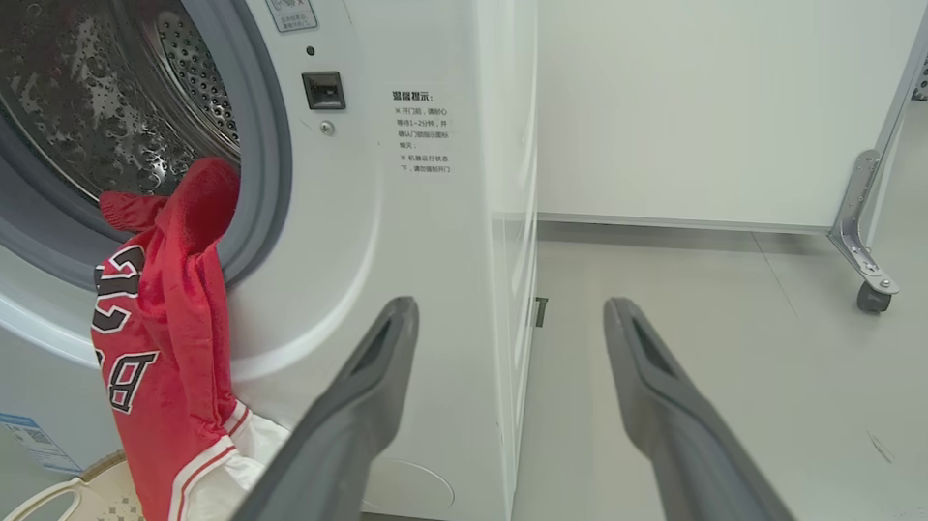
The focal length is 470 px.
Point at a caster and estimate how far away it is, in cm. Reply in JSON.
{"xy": [873, 301], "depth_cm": 76.7}
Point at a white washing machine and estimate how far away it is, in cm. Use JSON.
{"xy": [103, 49], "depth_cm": 56.7}
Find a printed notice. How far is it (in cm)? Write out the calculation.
Pixel: (421, 112)
Endpoints: (420, 89), (424, 174)
Span in the image = √((424 − 420)² + (174 − 89)²) = 85 px
True span ≈ 4.4 cm
Depth = focal length × true span / span in the image = 470 × 4.4 / 85 = 24.3 cm
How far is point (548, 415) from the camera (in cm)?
64.6
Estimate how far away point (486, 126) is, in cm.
25.4
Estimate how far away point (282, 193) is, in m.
0.308
